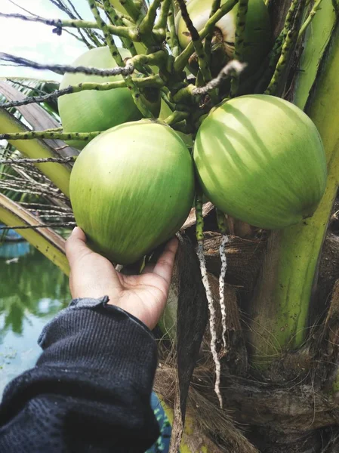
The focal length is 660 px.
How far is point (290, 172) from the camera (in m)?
0.853
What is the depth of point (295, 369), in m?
1.139
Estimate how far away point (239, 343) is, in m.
1.170
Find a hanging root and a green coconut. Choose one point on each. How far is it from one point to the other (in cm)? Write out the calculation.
Hanging root: pixel (208, 294), depth ≈ 86.2 cm
Green coconut: pixel (133, 189), depth ≈ 86.5 cm
Difference in the image plane ≈ 16.9 cm
Depth difference = 86.5 − 86.2 = 0.3 cm
Total distance = √(difference in the image plane² + depth difference²) = √(16.9² + 0.3²) = 16.9 cm
